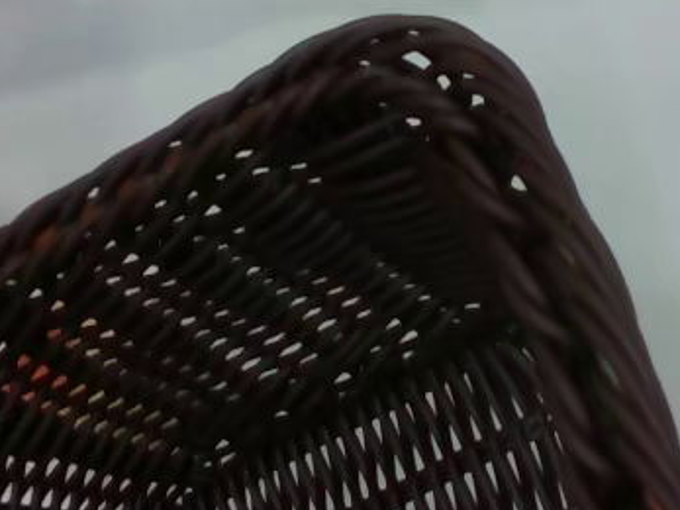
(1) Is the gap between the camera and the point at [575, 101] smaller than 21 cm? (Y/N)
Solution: N.
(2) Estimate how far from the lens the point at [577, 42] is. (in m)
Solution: It's 0.524 m away.
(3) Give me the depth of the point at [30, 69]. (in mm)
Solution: About 551 mm from the camera.
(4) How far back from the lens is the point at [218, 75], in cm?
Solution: Its depth is about 53.5 cm.
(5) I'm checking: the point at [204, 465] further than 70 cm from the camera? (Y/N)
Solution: N.
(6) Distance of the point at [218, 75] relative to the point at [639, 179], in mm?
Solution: I get 193 mm.
